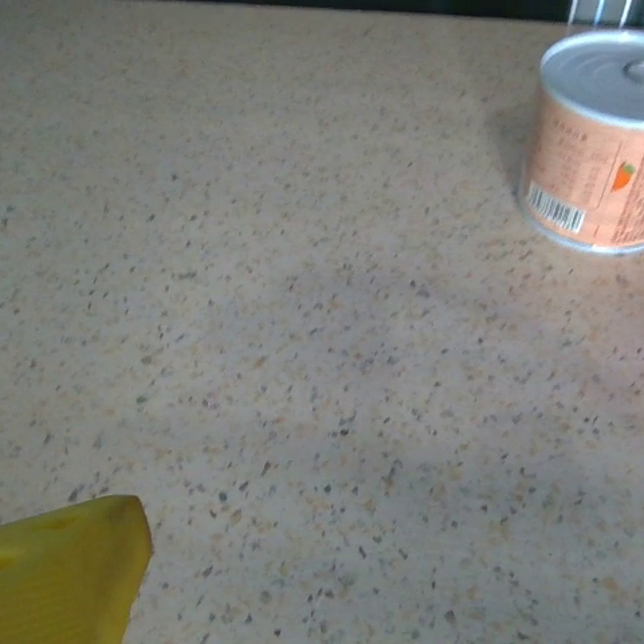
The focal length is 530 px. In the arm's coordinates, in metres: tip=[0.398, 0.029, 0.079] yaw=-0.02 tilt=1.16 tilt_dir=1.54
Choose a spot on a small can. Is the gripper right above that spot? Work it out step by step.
Small can: pixel (635, 103)
Going straight down, the gripper lands at: (401, 612)
Error right in the picture ~ 0.090 m
Error up in the picture ~ 0.159 m
Picture right, in the arm's axes = (cos(yaw), sin(yaw)) = (cos(-0.02), sin(-0.02)) = (1.000, -0.020)
Picture up, in the arm's axes = (-sin(yaw), cos(yaw)) = (0.020, 1.000)
Move = error right * picture right + error up * picture up = 0.090 * (1.000, -0.020) + 0.159 * (0.020, 1.000) = (0.093, 0.157) m
Goal = tip + move = (0.398, 0.029) + (0.093, 0.157) = (0.491, 0.186) m
Length of the move = sqrt(0.093**2 + 0.157**2) = 0.182 m
Lined up (within 0.02 m)? 0.182 >= 0.02, so no
